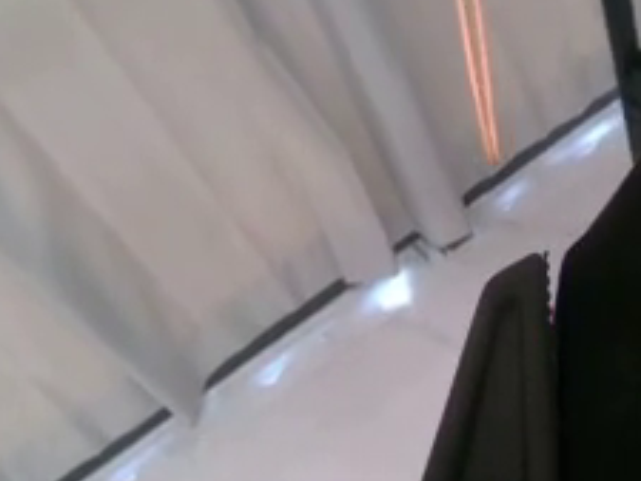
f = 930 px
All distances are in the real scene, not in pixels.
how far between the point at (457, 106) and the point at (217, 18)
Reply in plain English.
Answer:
The Euclidean distance from the point at (457, 106) to the point at (217, 18) measures 1.5 feet.
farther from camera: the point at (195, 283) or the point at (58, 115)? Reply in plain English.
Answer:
Seen from the camera, of the point at (195, 283) and the point at (58, 115) the further one is the point at (195, 283).
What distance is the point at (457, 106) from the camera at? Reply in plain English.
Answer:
The distance between the lens and the point at (457, 106) is 5.3 feet.
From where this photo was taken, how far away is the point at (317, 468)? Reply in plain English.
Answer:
From the lens, the point at (317, 468) is about 4.8 feet away.
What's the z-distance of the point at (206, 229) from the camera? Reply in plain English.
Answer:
From the lens, the point at (206, 229) is about 5.1 feet away.
